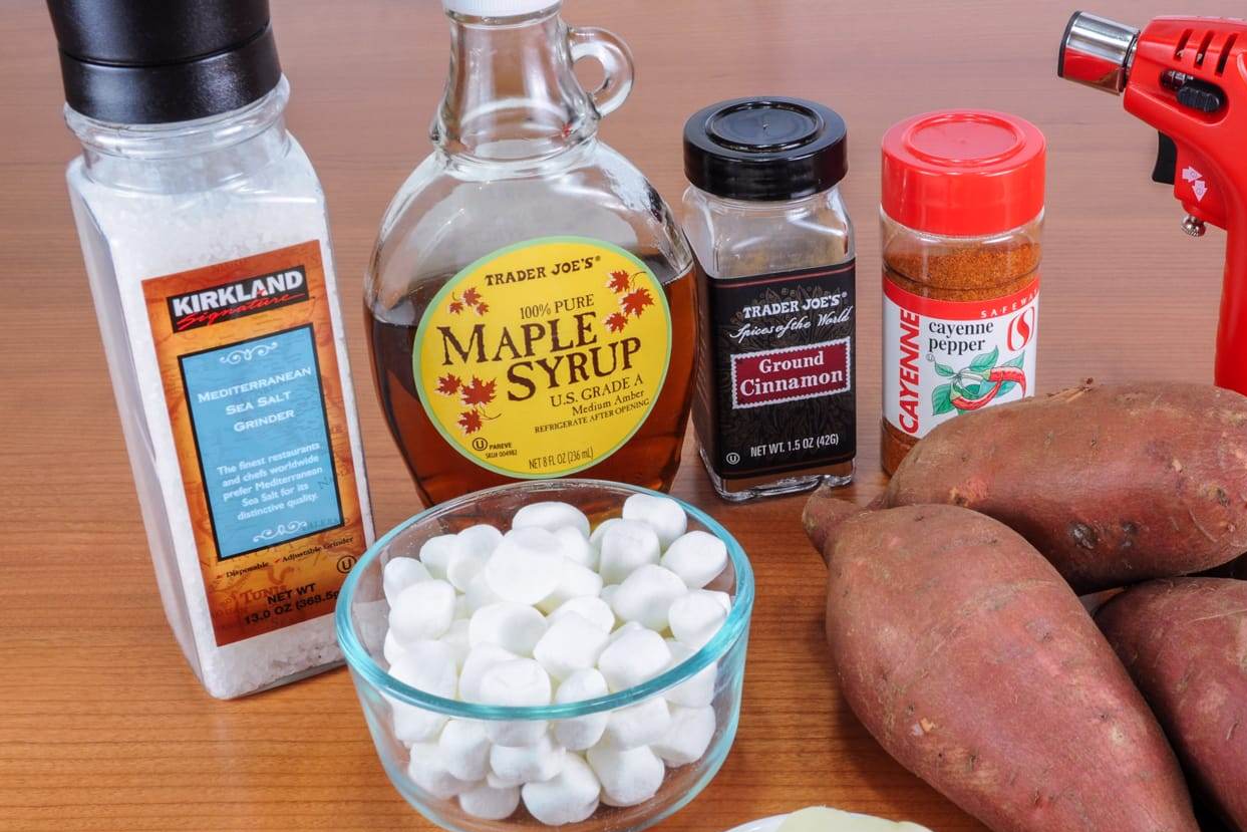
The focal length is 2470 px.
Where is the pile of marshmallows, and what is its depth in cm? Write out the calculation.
Pixel: (554, 652)
Endpoints: (403, 743), (727, 553)
Size in pixels = sqrt((727 - 403)**2 + (743 - 553)**2) = 376 px
True size ~ 10.9 cm
Depth = focal length * true size / size in pixels = 2470 * 10.9 / 376 = 71.6 cm
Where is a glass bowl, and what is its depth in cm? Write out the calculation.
Pixel: (671, 681)
Endpoints: (337, 630), (738, 704)
Size in pixels = sqrt((738 - 337)**2 + (704 - 630)**2) = 408 px
True size ~ 12.0 cm
Depth = focal length * true size / size in pixels = 2470 * 12.0 / 408 = 72.6 cm
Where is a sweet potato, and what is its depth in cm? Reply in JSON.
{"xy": [1013, 708], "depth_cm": 70.1}
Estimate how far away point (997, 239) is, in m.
0.830
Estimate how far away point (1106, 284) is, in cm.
102.1
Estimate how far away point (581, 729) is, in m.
0.696
